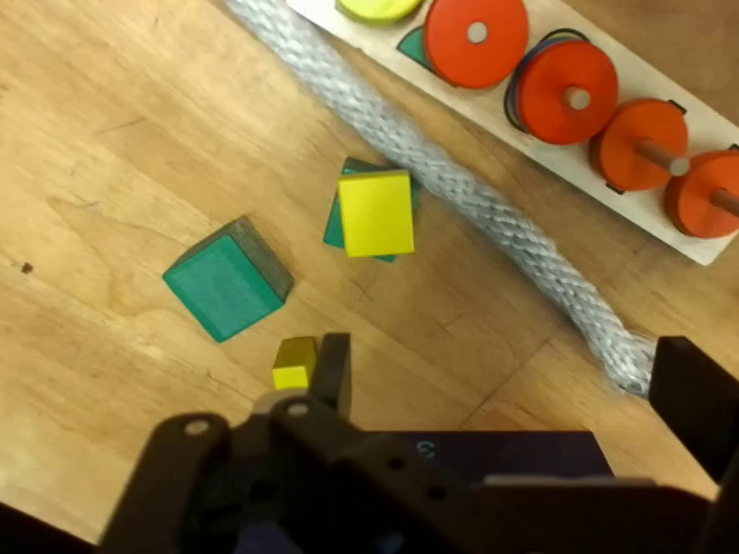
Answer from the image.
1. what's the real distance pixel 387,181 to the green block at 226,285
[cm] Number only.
7.3
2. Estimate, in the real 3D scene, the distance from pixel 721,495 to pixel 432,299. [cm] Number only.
19.3
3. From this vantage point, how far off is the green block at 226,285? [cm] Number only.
21.8
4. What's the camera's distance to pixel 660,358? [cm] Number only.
15.2
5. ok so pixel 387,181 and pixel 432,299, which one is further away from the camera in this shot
pixel 432,299
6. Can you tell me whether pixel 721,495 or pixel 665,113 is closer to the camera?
pixel 721,495
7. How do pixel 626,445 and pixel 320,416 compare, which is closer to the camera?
pixel 320,416
